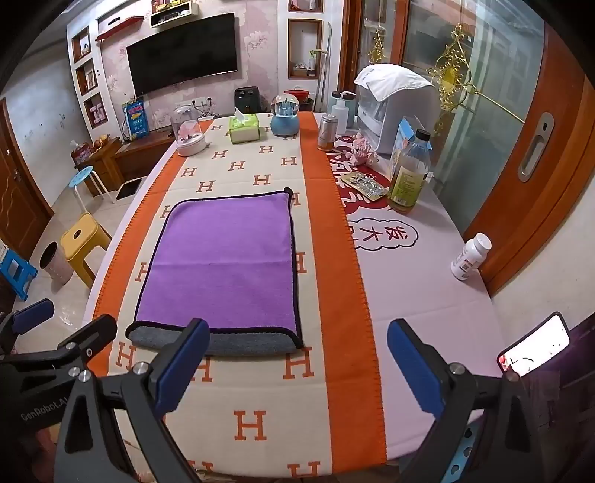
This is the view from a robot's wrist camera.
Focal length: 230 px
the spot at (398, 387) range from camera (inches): 10.8
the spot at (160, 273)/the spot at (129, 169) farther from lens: spot at (129, 169)
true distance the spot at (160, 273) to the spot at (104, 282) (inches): 6.4
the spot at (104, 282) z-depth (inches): 14.2
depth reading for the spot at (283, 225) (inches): 17.8
